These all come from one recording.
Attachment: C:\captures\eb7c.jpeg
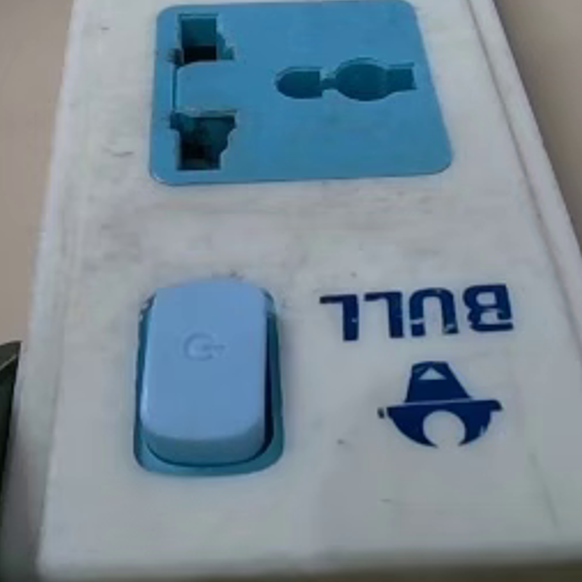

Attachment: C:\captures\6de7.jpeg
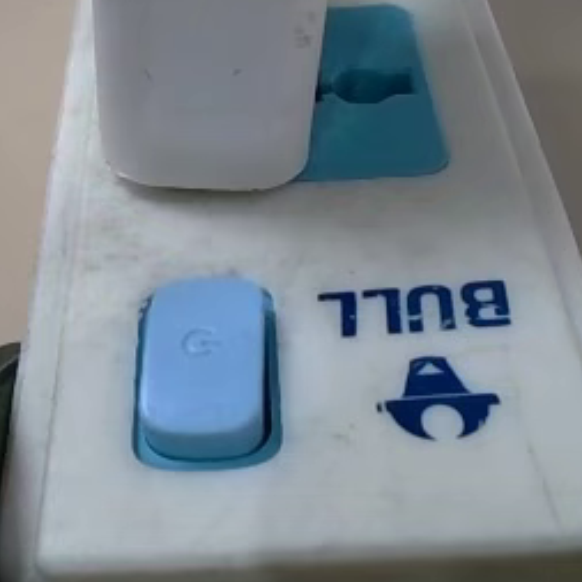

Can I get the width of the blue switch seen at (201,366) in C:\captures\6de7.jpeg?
Around 0.012m, I'd say.
